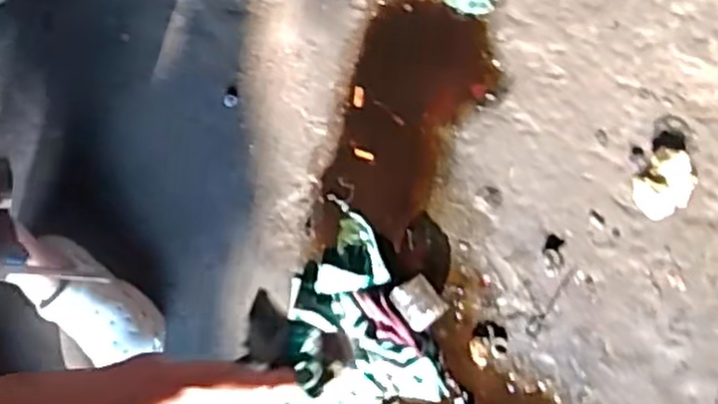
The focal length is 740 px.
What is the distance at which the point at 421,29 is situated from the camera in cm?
127.2

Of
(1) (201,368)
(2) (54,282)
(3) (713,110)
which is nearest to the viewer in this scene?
(1) (201,368)

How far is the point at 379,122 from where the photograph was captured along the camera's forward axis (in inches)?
48.47

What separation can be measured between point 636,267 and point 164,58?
0.847 m

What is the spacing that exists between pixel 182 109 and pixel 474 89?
0.487 m

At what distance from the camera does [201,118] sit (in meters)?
1.224

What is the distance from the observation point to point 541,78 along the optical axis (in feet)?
4.083

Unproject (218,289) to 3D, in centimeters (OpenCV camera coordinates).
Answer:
(-21.3, 13.3, 112.4)

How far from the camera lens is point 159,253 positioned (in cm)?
115.0

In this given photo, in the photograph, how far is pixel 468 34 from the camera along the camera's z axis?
126.2 centimetres

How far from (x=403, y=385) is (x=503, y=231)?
29.0 centimetres

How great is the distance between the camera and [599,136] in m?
1.228

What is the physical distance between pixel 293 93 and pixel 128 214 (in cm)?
33.3

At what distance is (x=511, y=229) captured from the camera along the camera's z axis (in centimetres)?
119.5

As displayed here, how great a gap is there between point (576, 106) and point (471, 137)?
18.8 cm

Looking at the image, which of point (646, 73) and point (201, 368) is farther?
point (646, 73)

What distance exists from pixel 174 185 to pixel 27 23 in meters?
0.368

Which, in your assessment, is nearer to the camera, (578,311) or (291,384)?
(291,384)

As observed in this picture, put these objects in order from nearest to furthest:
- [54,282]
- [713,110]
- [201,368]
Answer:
[201,368] → [54,282] → [713,110]

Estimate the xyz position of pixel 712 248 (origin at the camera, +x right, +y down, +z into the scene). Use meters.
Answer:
(0.559, 0.074, 1.180)

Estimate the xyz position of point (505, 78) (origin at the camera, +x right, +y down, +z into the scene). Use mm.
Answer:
(245, -207, 1244)

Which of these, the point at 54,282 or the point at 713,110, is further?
the point at 713,110

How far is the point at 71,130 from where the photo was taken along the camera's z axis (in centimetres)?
120.8
